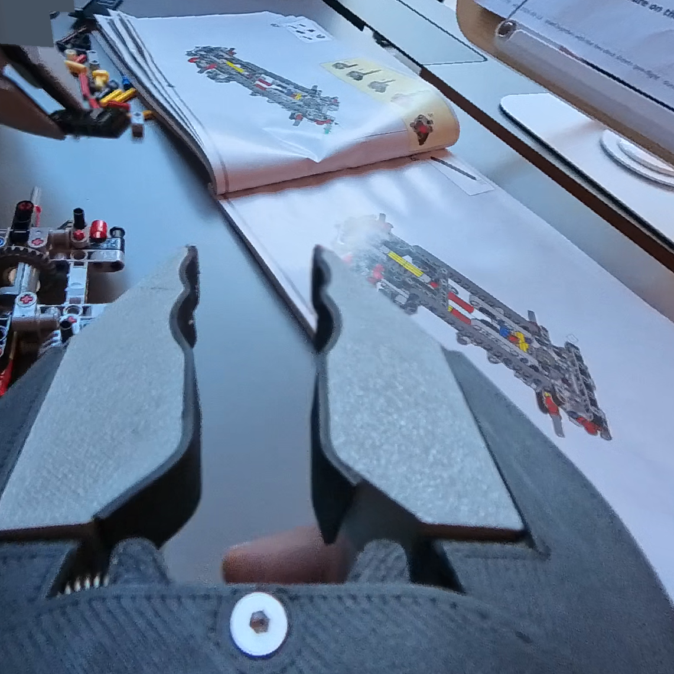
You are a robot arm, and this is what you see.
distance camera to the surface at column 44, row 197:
23.2 cm
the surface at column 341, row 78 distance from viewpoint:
36.6 cm
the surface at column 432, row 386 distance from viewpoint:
9.2 cm
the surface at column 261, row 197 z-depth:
27.5 cm
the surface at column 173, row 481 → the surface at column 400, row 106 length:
33.2 cm
